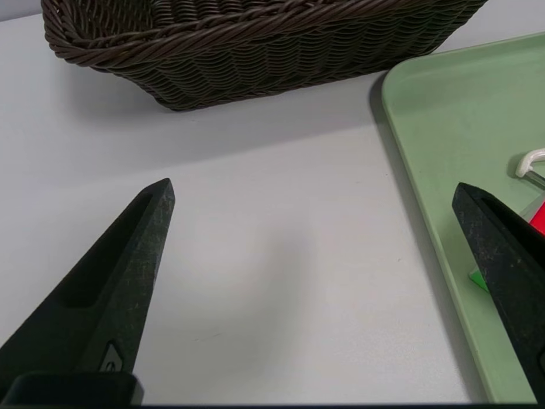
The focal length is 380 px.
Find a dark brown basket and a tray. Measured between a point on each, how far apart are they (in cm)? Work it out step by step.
Dark brown basket: at (211, 47), depth ≈ 21.2 cm
Tray: at (492, 100), depth ≈ 28.4 cm
Gap in the image plane ≈ 19.9 cm
Depth gap = 28.4 - 21.2 = 7.2 cm
Total distance = sqrt(gap in the image plane^2 + depth gap^2) = sqrt(19.9^2 + 7.2^2) = 21.2 cm
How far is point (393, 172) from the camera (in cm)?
26.9
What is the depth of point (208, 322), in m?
0.237
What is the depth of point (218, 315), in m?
0.239
